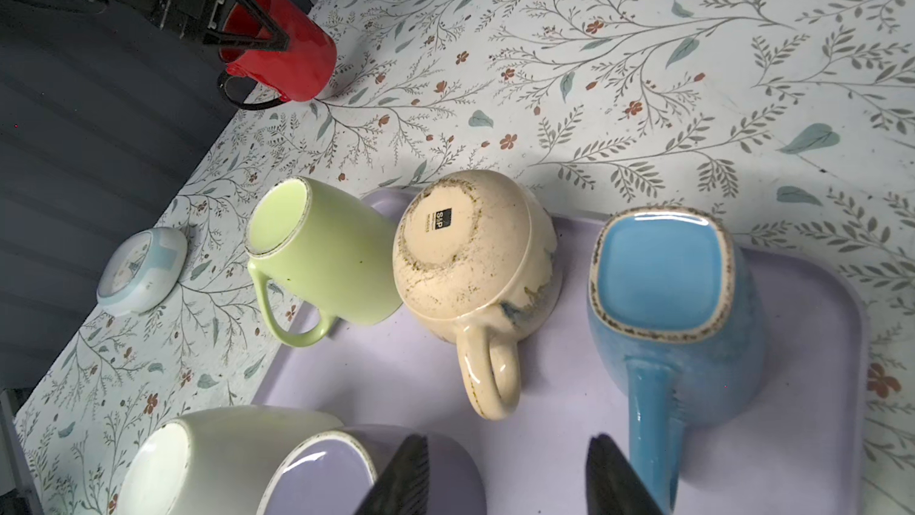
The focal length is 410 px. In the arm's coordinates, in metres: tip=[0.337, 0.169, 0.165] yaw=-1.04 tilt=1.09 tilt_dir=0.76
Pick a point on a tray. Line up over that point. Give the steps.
Tray: pixel (766, 436)
Going straight down, the gripper lands at: (619, 482)
Offset right in the picture: about 0.074 m
Offset up in the picture: about 0.016 m
Picture right, in the arm's axes = (cos(yaw), sin(yaw)) = (cos(-1.04), sin(-1.04)) = (0.506, -0.862)
Picture up, in the arm's axes = (-sin(yaw), cos(yaw)) = (0.862, 0.506)
Move = offset right * picture right + offset up * picture up = 0.074 * (0.506, -0.862) + 0.016 * (0.862, 0.506) = (0.051, -0.056) m
New position = tip + move = (0.337, 0.169) + (0.051, -0.056) = (0.388, 0.113) m
Distance to move = sqrt(0.051^2 + (-0.056)^2) = 0.076 m
Already lined up (within 0.02 m)? 0.076 >= 0.02, so no
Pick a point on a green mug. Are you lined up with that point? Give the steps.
Green mug: pixel (324, 258)
Going straight down, the gripper lands at: (619, 482)
Offset right in the picture: about -0.160 m
Offset up in the picture: about 0.119 m
Picture right, in the arm's axes = (cos(yaw), sin(yaw)) = (cos(-1.04), sin(-1.04)) = (0.506, -0.862)
Picture up, in the arm's axes = (-sin(yaw), cos(yaw)) = (0.862, 0.506)
Move = offset right * picture right + offset up * picture up = -0.160 * (0.506, -0.862) + 0.119 * (0.862, 0.506) = (0.022, 0.198) m
New position = tip + move = (0.337, 0.169) + (0.022, 0.198) = (0.359, 0.367) m
Distance to move = sqrt(0.022^2 + 0.198^2) = 0.199 m
Lined up (within 0.02 m)? 0.199 >= 0.02, so no
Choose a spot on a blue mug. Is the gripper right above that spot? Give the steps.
Blue mug: pixel (702, 322)
Going straight down, the gripper lands at: (619, 482)
Offset right in the picture: about 0.052 m
Offset up in the picture: about 0.038 m
Picture right, in the arm's axes = (cos(yaw), sin(yaw)) = (cos(-1.04), sin(-1.04)) = (0.506, -0.862)
Picture up, in the arm's axes = (-sin(yaw), cos(yaw)) = (0.862, 0.506)
Move = offset right * picture right + offset up * picture up = 0.052 * (0.506, -0.862) + 0.038 * (0.862, 0.506) = (0.059, -0.026) m
New position = tip + move = (0.337, 0.169) + (0.059, -0.026) = (0.396, 0.143) m
Distance to move = sqrt(0.059^2 + (-0.026)^2) = 0.064 m
Lined up (within 0.02 m)? 0.064 >= 0.02, so no
